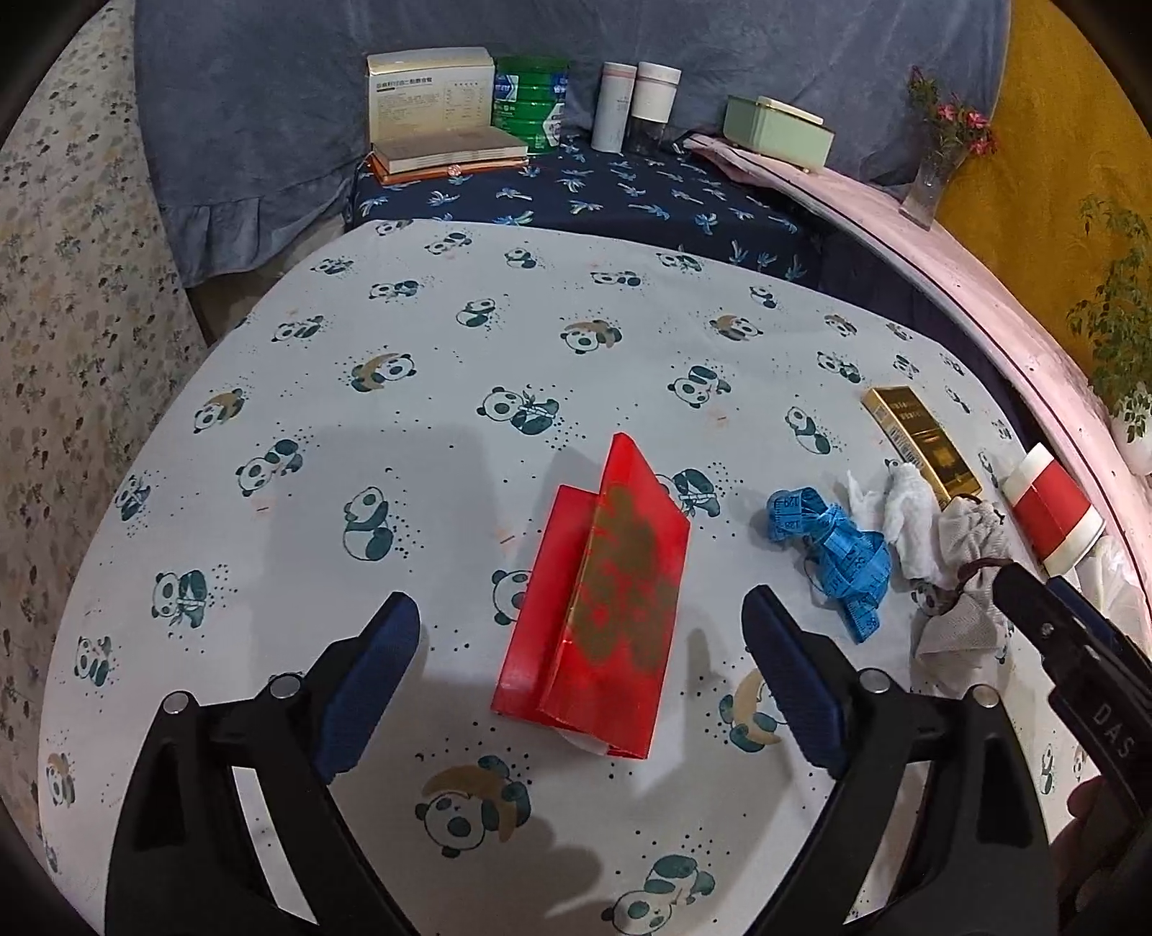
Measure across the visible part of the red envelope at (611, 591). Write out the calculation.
Real size ≈ 5.0 cm
Opposite edges: (533, 569), (674, 610)
Apparent size = sqrt((674 - 533)^2 + (610 - 569)^2) = 147 px
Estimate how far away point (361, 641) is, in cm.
8.3
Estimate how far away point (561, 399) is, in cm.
20.9
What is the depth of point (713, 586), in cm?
15.6
